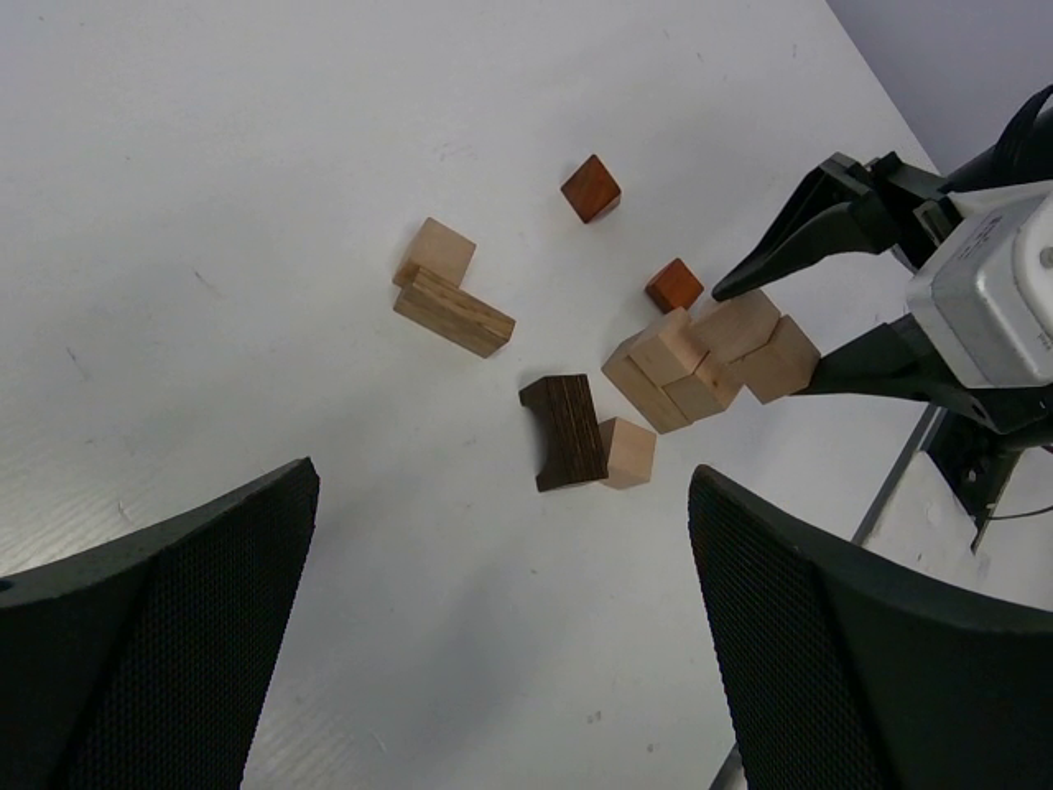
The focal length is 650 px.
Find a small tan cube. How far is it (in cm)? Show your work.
Location: (627, 443)
Endpoints: (627, 422), (631, 486)
Size in the image = sqrt((631 - 627)**2 + (486 - 422)**2) = 64 px
Real size ~ 3.7 cm
Distance from the camera = focal length * real size / size in the image = 650 * 3.7 / 64 = 37.6 cm
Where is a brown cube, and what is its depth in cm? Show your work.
Location: (589, 190)
Endpoints: (577, 172), (606, 212)
Size in the image = sqrt((606 - 577)**2 + (212 - 172)**2) = 49 px
Real size ~ 3.2 cm
Distance from the camera = focal length * real size / size in the image = 650 * 3.2 / 49 = 42.4 cm
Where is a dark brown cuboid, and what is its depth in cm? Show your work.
Location: (561, 399)
Endpoints: (552, 375), (573, 484)
Size in the image = sqrt((573 - 552)**2 + (484 - 375)**2) = 111 px
Real size ~ 5.9 cm
Distance from the camera = focal length * real size / size in the image = 650 * 5.9 / 111 = 34.5 cm
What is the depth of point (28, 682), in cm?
6.5
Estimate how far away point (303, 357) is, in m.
0.318
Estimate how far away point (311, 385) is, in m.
0.316
